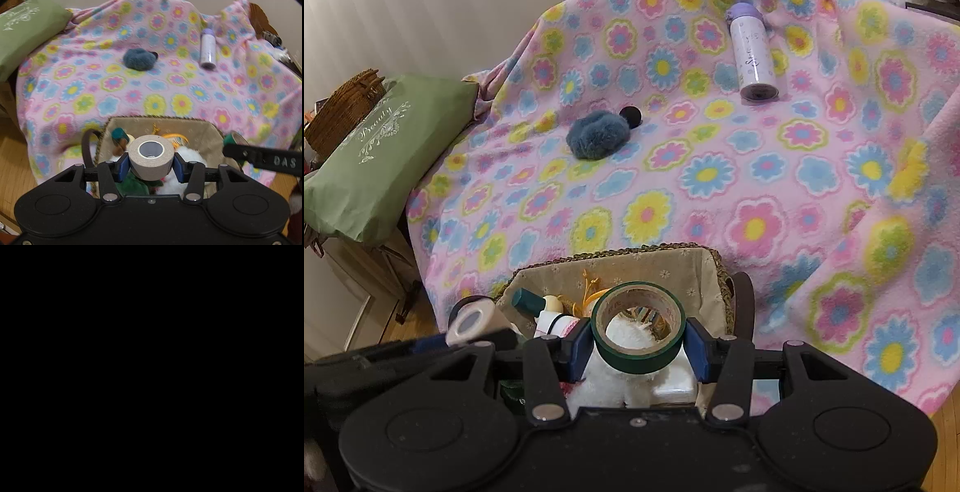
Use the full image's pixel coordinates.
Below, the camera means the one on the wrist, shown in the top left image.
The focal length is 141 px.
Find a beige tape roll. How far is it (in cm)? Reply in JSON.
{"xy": [151, 160], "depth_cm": 12.7}
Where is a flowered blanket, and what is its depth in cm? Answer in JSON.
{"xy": [132, 90], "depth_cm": 32.7}
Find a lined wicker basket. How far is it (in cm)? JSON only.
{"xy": [209, 135], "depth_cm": 29.6}
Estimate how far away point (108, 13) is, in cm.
41.5
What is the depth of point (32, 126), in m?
0.243
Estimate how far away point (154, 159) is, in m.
0.127
